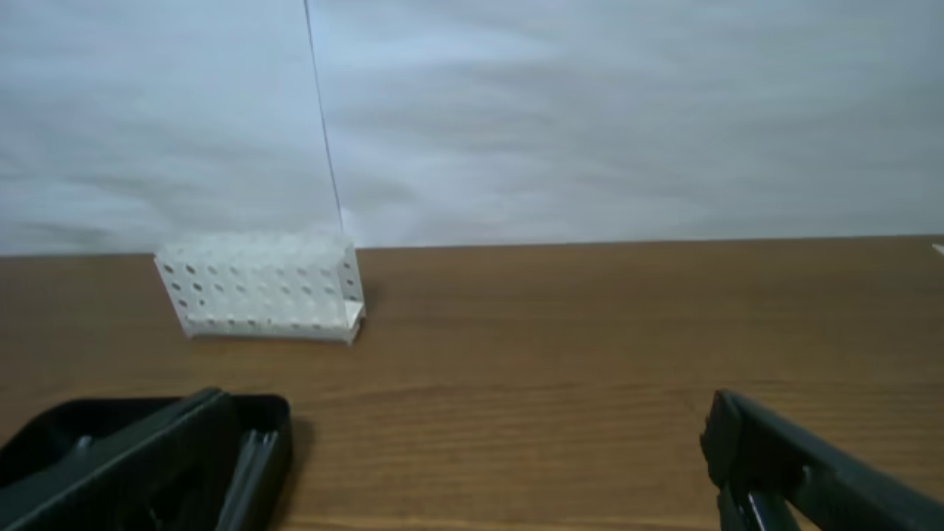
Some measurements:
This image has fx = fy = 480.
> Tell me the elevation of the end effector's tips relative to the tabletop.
217 mm.
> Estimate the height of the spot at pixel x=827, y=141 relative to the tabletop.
125 mm.
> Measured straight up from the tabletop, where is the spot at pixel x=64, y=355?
0 mm.
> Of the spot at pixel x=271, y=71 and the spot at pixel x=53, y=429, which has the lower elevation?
The spot at pixel x=53, y=429.
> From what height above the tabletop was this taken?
292 mm.
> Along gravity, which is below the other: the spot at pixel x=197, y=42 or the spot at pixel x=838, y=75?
The spot at pixel x=838, y=75.
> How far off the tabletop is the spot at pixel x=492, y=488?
0 mm.
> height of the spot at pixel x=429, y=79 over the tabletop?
208 mm.
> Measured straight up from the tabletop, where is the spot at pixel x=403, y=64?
225 mm.
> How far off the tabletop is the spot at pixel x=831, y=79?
193 mm.
